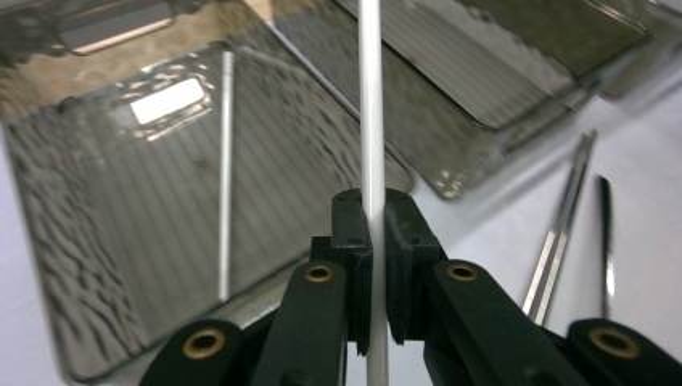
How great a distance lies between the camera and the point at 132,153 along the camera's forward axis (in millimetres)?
258

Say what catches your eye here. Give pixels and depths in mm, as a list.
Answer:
- thin white rod (370, 103): 97 mm

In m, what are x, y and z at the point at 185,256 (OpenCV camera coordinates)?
(-0.097, 0.039, 0.217)

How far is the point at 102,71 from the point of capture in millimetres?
290

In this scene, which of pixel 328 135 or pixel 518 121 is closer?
pixel 518 121

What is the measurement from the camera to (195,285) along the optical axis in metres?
0.207

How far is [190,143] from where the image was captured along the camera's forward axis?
10.39 inches

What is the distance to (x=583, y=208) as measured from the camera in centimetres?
24.1

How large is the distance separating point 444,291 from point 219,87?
0.282m

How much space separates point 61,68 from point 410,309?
32.7cm

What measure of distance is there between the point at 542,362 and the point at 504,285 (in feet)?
0.602

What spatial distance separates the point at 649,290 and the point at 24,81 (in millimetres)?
437

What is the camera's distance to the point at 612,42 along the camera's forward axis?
0.239 m

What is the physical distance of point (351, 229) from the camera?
8.6 centimetres

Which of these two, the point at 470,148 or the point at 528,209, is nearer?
the point at 470,148

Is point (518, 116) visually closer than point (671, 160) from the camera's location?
Yes

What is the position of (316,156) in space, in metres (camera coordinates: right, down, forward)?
(-0.018, -0.027, 0.259)

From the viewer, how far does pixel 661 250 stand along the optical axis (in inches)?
8.90
